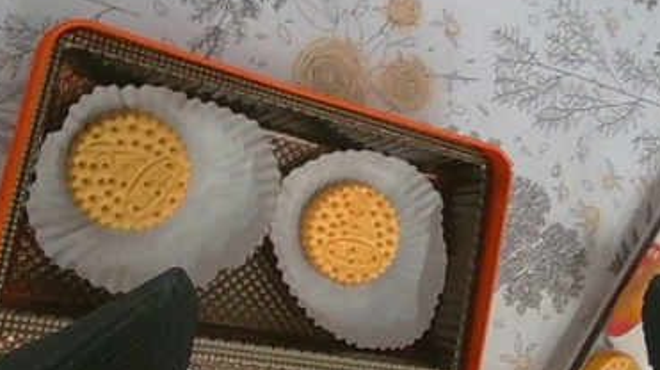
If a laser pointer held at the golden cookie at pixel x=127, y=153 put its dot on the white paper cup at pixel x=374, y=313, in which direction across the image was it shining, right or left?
Right

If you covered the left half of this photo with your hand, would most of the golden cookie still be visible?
No

